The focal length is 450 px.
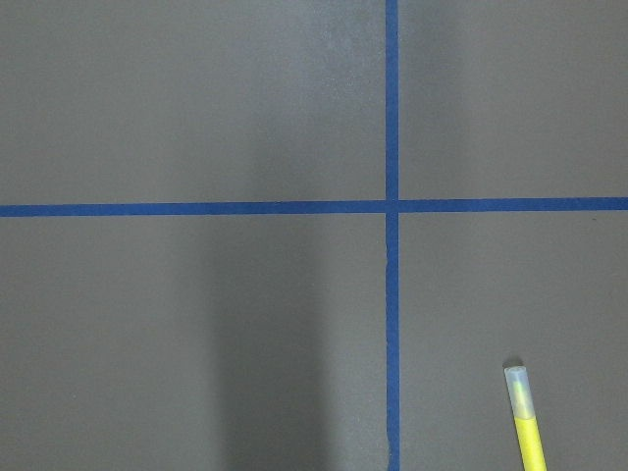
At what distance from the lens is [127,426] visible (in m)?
0.377

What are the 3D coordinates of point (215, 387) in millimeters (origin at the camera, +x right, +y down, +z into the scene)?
(-81, 126, 371)

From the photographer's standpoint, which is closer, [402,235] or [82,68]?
[402,235]

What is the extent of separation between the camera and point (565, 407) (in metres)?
0.346

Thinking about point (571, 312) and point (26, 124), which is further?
point (26, 124)

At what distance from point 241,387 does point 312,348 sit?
0.217 ft

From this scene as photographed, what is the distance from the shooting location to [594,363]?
0.345 meters

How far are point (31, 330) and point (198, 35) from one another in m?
0.288

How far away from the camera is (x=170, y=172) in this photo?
1.241 ft

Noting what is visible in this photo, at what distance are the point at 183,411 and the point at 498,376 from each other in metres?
0.254

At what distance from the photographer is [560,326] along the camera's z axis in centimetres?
34.7

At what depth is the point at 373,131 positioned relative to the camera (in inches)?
14.31

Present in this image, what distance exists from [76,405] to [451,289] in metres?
0.326

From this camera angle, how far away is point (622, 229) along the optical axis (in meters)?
0.345

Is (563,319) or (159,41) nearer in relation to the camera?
(563,319)

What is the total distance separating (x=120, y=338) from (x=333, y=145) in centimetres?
23.9

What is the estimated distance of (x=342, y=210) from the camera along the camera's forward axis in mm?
364

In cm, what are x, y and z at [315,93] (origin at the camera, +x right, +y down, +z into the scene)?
(0.1, -11.4, 36.8)

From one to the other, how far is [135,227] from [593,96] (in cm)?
38.0

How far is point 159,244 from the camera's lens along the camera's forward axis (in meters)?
0.378

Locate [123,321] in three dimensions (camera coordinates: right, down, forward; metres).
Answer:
(-0.160, 0.073, 0.379)
